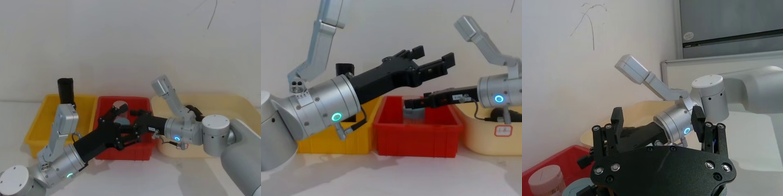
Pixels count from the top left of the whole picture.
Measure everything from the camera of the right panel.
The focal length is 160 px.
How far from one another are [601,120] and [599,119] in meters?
0.011

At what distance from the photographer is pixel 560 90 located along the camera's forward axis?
41.1 centimetres

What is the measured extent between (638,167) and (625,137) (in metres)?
0.155

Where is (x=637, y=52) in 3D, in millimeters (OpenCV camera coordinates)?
(-61, -193, 678)

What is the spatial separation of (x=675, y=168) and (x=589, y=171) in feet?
1.162

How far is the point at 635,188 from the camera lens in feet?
0.321

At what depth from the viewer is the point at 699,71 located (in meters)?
0.796

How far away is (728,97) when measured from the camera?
1.037 feet

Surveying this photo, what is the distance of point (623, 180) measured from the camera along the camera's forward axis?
0.103 metres

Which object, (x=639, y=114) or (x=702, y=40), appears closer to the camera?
(x=639, y=114)

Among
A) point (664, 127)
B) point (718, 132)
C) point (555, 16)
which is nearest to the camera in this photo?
point (718, 132)

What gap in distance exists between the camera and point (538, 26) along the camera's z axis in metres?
0.351

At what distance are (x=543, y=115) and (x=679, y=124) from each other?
12.93 inches

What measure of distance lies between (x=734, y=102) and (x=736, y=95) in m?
0.017

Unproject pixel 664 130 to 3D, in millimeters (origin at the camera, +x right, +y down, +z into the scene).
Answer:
(22, 55, 273)

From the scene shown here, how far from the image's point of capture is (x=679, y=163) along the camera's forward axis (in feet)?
0.369

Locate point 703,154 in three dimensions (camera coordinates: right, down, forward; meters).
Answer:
(0.039, 0.042, 0.119)

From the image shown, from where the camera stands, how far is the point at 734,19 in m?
0.841

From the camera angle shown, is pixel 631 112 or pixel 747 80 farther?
pixel 631 112

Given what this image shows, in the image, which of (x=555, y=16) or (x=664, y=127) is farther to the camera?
(x=555, y=16)

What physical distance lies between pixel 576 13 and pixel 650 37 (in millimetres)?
390

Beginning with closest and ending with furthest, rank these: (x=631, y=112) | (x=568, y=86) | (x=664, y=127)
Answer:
(x=664, y=127) < (x=568, y=86) < (x=631, y=112)

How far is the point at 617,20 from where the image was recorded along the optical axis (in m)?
0.557
